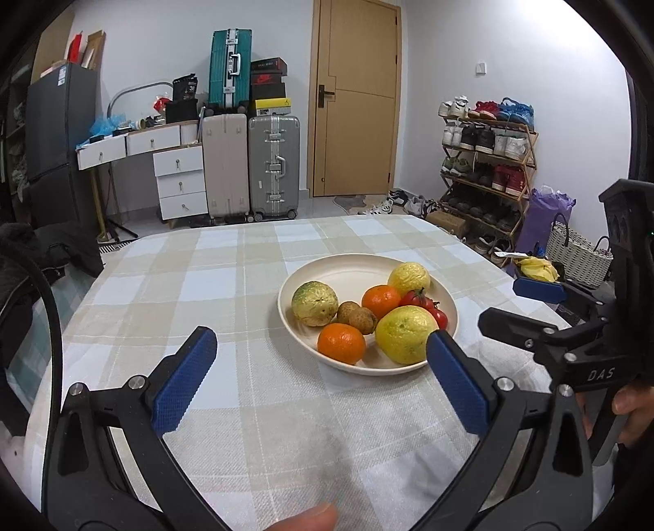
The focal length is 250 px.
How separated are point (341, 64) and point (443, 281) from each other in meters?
2.677

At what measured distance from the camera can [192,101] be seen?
4.857ft

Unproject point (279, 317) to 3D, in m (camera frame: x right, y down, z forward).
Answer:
(-0.054, 0.077, 0.316)

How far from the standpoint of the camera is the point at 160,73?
58.40 inches

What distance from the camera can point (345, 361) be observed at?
0.223 meters

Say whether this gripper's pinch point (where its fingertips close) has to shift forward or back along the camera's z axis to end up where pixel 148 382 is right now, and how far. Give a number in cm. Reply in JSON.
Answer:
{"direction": "back", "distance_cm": 7.0}

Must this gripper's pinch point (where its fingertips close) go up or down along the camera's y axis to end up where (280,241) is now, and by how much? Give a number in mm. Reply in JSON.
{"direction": "up", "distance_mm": 67}

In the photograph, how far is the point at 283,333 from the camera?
29.1 centimetres

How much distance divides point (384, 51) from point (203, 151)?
2.316 m

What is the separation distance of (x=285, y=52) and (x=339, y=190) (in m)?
1.657

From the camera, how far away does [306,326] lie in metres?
0.292

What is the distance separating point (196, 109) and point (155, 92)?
0.663m

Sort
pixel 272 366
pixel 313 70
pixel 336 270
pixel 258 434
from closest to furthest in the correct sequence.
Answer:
1. pixel 258 434
2. pixel 272 366
3. pixel 336 270
4. pixel 313 70

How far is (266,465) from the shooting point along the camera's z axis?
5.84 inches

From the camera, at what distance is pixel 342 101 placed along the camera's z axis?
227.7 centimetres

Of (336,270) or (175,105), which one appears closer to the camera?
(336,270)

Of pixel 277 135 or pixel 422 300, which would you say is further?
pixel 277 135

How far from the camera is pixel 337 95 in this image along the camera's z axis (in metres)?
2.235

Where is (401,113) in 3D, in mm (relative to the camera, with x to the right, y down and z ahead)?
(957, -1708, 2531)

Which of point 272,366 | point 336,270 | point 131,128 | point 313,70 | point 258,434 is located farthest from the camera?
point 313,70

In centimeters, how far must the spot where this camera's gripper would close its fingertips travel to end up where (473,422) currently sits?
9.1

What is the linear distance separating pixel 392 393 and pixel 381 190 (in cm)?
293.7

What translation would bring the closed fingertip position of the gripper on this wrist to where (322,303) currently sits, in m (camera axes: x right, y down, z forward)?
(0.002, 0.015, 0.135)

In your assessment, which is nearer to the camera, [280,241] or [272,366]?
[272,366]

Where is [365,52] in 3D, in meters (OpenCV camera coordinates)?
(0.489, -2.266, 2.070)

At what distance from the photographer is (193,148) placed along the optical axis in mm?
1611

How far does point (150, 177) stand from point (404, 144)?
112.04 inches
